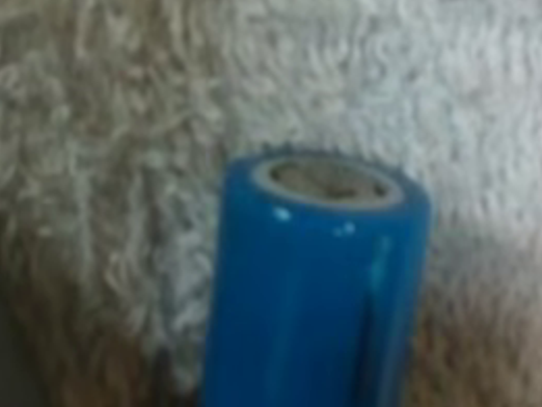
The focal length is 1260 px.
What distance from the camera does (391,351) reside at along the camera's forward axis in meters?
0.085

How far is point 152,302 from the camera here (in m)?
0.119

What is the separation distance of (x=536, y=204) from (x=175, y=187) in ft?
0.109

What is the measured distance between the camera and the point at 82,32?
10.9 centimetres

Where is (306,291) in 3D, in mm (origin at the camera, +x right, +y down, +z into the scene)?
(2, 6, 80)

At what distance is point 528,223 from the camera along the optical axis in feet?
0.386

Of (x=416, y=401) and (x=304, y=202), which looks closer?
(x=304, y=202)

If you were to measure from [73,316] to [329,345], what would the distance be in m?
0.044

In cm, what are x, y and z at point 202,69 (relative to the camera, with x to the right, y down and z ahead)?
(-0.6, -1.2, 11.1)

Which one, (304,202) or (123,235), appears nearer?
(304,202)

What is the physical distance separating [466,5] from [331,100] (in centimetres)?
1.4

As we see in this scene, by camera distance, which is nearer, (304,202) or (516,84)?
(304,202)

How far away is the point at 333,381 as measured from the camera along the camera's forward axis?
0.083 metres

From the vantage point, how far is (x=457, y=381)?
0.123 m

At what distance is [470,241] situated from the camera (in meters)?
0.117

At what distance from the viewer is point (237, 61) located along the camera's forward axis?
0.364ft

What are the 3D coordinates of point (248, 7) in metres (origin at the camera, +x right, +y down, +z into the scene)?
(-0.002, -0.017, 0.109)

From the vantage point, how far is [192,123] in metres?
0.113

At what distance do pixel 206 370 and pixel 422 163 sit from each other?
3.6cm

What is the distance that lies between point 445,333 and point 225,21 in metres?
0.036
